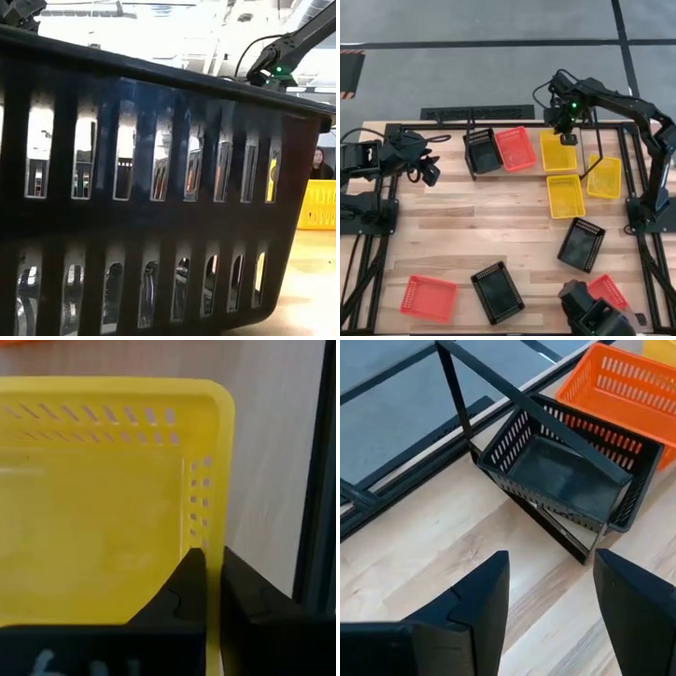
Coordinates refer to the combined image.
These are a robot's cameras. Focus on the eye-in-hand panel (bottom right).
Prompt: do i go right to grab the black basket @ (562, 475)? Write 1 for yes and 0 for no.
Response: 1

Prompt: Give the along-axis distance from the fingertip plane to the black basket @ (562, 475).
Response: Approx. 0.254 metres.

